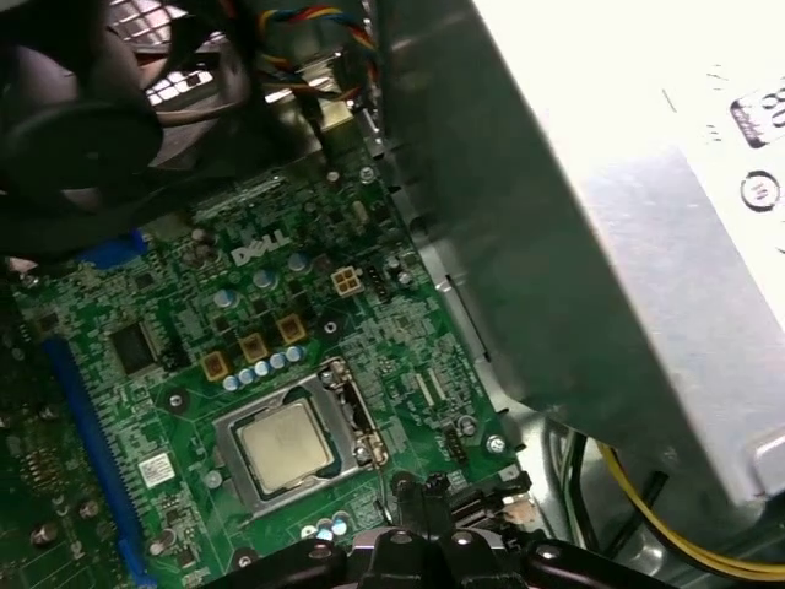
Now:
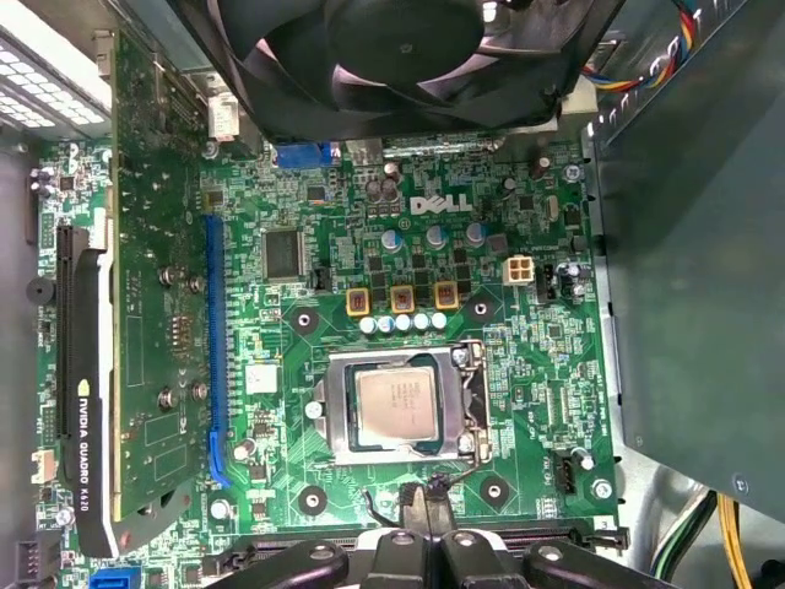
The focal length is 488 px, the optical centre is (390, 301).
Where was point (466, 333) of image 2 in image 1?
[325, 354]
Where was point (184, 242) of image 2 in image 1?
[18, 380]
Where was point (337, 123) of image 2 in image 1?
[108, 221]
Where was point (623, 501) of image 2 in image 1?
[523, 446]
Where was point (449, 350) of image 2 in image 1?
[316, 375]
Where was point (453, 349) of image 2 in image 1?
[319, 372]
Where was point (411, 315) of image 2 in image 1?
[267, 359]
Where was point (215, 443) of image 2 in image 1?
[127, 550]
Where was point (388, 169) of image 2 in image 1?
[196, 236]
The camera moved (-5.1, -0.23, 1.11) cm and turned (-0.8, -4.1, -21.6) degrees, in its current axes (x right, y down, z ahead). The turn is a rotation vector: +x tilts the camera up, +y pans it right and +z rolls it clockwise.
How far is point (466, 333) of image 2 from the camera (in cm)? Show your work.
In image 1: (325, 354)
Lens distortion: small
Without the rotation = (325, 354) rotated by (0.8, 4.1, 21.6) degrees = (346, 326)
Disparity in x = 346 − 466 = -120 px
Pixels from centre = 346 − 390 = -44 px
Depth = (focal length × move right − pixels from centre × move ahead) / disparity = (488 × (-5.1) − (-44) × 1.11) / (-120) = (-2488.8 − (-48.84)) / (-120) = -2439.96 / (-120) = 20.3 cm
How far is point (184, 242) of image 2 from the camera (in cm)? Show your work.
In image 1: (18, 380)
Lens distortion: small
Without the rotation = (18, 380) rotated by (0.8, 4.1, 21.6) degrees = (68, 241)
Disparity in x = 68 − 184 = -116 px
Pixels from centre = 68 − 390 = -322 px
Depth = (focal length × move right − pixels from centre × move ahead) / disparity = (488 × (-5.1) − (-322) × 1.11) / (-116) = (-2488.8 − (-357.42)) / (-116) = -2131.38 / (-116) = 18.4 cm
